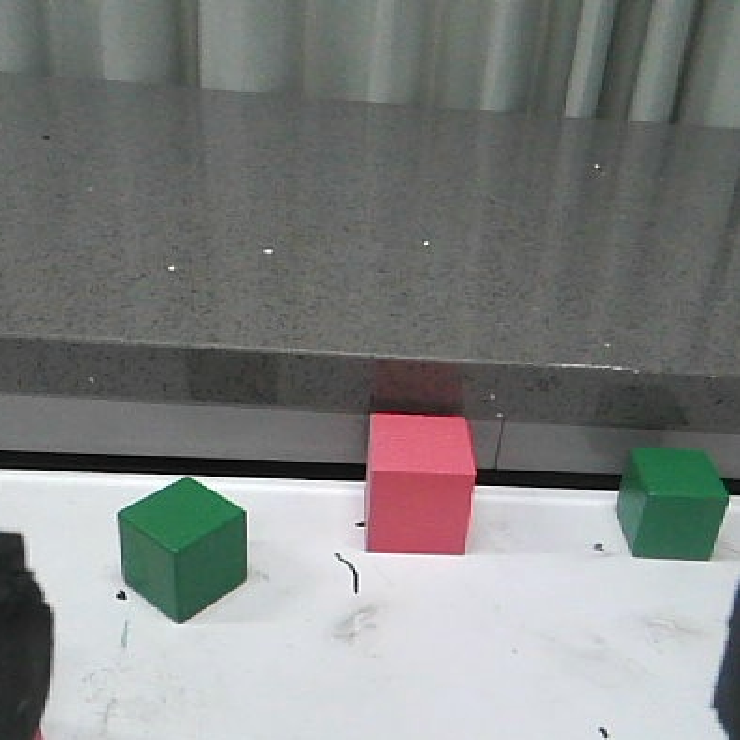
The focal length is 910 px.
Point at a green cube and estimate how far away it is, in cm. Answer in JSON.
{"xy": [184, 537], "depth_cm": 46.5}
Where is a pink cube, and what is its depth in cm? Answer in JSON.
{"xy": [419, 456], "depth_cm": 52.2}
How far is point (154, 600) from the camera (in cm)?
48.6
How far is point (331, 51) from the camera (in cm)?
111.6
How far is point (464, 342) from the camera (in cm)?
57.4
